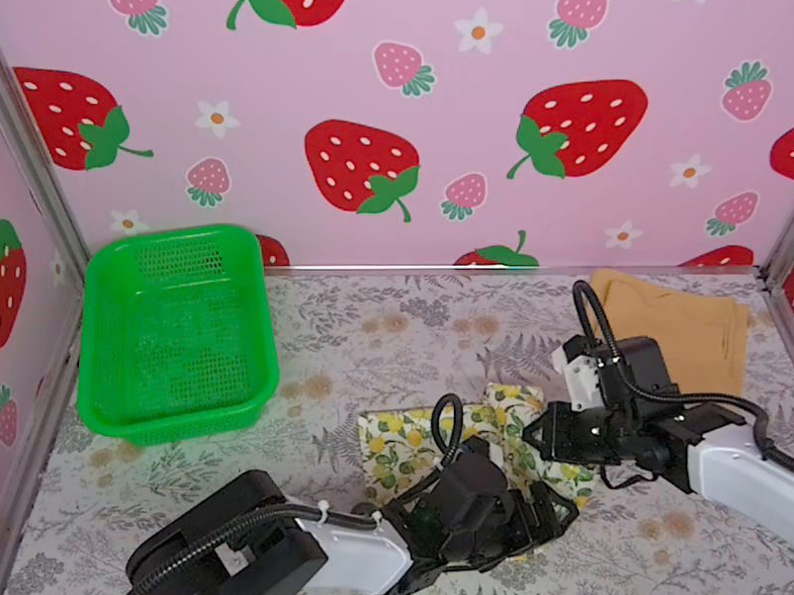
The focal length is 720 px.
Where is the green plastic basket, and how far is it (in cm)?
(177, 343), 113.8 cm
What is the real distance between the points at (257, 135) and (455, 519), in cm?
66.1
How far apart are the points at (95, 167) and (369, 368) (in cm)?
52.1
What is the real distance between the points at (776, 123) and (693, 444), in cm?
67.3
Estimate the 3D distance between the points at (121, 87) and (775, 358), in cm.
105.8
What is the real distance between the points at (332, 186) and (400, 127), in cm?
15.7
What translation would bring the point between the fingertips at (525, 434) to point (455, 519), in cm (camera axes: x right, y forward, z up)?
-10.2, -16.9, -6.5
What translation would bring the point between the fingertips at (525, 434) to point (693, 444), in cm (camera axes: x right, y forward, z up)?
9.7, -27.4, 2.7
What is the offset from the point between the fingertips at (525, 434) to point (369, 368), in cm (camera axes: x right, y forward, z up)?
-20.3, 20.9, 7.5
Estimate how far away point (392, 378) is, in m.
1.104
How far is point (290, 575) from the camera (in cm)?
50.5
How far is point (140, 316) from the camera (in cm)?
117.8
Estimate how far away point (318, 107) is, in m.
1.049
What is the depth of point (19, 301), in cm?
107.3
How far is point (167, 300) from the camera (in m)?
1.198
